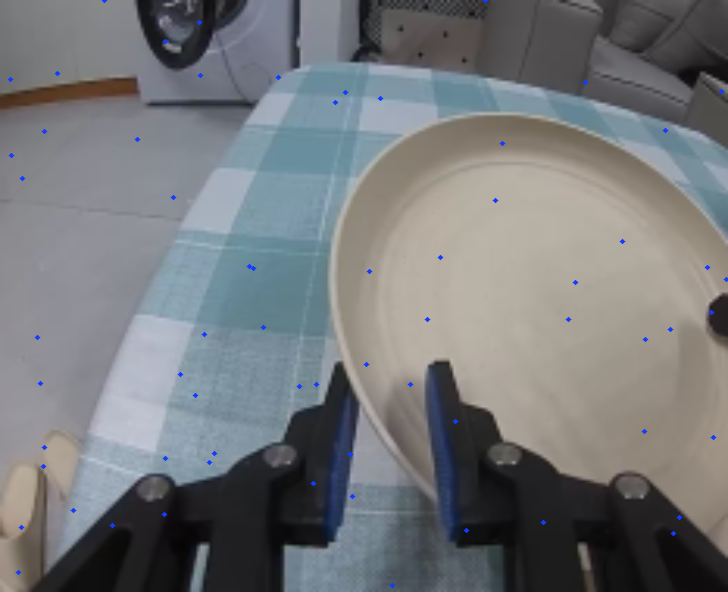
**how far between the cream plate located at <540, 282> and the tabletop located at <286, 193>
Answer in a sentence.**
The real-world distance between the cream plate located at <540, 282> and the tabletop located at <286, 193> is approximately 20.0 cm.

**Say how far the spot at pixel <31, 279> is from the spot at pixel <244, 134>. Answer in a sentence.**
The 3D distance between the spot at pixel <31, 279> and the spot at pixel <244, 134> comes to 84.4 cm.

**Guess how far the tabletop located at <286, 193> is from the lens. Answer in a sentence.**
The z-distance from the camera to the tabletop located at <286, 193> is 29.7 cm.

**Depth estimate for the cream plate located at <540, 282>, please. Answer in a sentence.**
Relative to the camera, the cream plate located at <540, 282> sits at a depth of 16.1 cm.

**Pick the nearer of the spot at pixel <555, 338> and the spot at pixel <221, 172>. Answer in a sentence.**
For the spot at pixel <555, 338> versus the spot at pixel <221, 172>, closer to the camera is the spot at pixel <555, 338>.

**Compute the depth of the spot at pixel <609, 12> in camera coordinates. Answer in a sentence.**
The range from the camera to the spot at pixel <609, 12> is 114.8 cm.

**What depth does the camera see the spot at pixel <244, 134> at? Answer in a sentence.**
The spot at pixel <244, 134> appears at a camera distance of 34.9 cm.

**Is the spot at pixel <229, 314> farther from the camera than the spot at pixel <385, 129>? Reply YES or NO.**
NO

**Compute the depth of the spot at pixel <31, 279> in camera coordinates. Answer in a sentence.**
The depth at the spot at pixel <31, 279> is 79.2 cm.

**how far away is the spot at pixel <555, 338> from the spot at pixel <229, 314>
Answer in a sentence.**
The distance of the spot at pixel <229, 314> from the spot at pixel <555, 338> is about 16.7 cm.

